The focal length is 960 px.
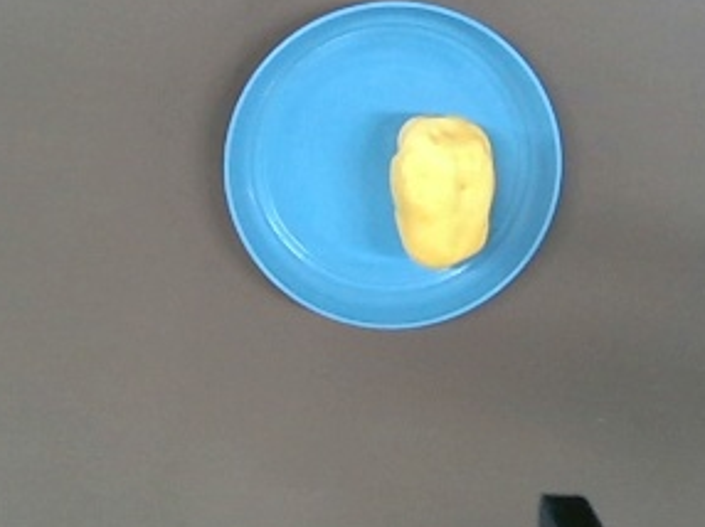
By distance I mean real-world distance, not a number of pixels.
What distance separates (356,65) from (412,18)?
4.3cm

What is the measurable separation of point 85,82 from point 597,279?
0.337m

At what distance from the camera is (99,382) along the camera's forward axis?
2.046ft

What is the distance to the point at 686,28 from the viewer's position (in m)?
0.555

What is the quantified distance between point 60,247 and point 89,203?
0.035 meters

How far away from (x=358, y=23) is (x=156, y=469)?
1.056 ft

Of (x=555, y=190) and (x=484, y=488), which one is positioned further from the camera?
(x=484, y=488)

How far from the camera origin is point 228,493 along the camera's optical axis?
0.650 meters

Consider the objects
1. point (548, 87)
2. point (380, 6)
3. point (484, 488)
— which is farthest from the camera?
point (484, 488)

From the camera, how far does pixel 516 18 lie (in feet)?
1.809

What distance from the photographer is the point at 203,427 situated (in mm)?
635

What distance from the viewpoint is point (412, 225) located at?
0.540 m

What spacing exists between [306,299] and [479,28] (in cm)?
19.2

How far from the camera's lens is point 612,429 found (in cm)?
63.7

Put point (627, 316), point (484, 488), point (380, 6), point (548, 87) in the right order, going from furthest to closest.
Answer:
point (484, 488)
point (627, 316)
point (548, 87)
point (380, 6)

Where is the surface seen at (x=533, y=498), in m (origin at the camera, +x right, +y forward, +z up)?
(0.120, 0.653, -0.154)

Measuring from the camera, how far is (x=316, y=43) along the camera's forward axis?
1.789ft

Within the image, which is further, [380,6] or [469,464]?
[469,464]

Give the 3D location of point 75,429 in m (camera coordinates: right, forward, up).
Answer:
(-0.182, 0.635, -0.108)

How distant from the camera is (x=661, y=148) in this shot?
57.8 centimetres

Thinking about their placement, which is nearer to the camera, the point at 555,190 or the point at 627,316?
the point at 555,190

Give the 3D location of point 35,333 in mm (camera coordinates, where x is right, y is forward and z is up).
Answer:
(-203, 612, -44)

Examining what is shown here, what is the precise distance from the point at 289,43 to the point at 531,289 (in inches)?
8.50
